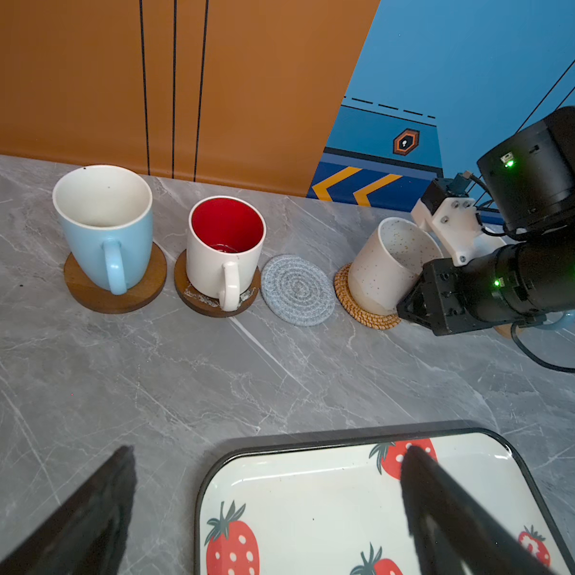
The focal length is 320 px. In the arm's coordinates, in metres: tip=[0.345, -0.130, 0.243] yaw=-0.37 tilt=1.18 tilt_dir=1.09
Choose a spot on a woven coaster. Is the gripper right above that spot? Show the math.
Woven coaster: at (356, 311)
Where the gripper would land: (196, 534)
Offset right in the image ≈ 0.184 m
Offset up in the image ≈ 0.232 m
Image right, in the arm's axes = (cos(yaw), sin(yaw)) = (cos(-0.37), sin(-0.37)) = (0.932, -0.362)
Image up, in the arm's axes = (-sin(yaw), cos(yaw)) = (0.362, 0.932)
Move = offset right · image right + offset up · image up = 0.184 · (0.932, -0.362) + 0.232 · (0.362, 0.932) = (0.255, 0.150) m
Target = tip + move = (0.345, -0.130) + (0.255, 0.150) = (0.600, 0.020) m
Length of the move = √(0.255² + 0.150²) = 0.296 m
Lined up (within 0.02 m)? 0.296 ≥ 0.02, so no
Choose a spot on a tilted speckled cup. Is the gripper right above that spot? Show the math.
Tilted speckled cup: at (383, 269)
Where the gripper would land: (196, 534)
Offset right in the image ≈ 0.177 m
Offset up in the image ≈ 0.230 m
Image right, in the arm's axes = (cos(yaw), sin(yaw)) = (cos(-0.37), sin(-0.37)) = (0.932, -0.362)
Image up, in the arm's axes = (-sin(yaw), cos(yaw)) = (0.362, 0.932)
Move = offset right · image right + offset up · image up = 0.177 · (0.932, -0.362) + 0.230 · (0.362, 0.932) = (0.248, 0.150) m
Target = tip + move = (0.345, -0.130) + (0.248, 0.150) = (0.593, 0.020) m
Length of the move = √(0.248² + 0.150²) = 0.290 m
Lined up (within 0.02 m)? 0.290 ≥ 0.02, so no
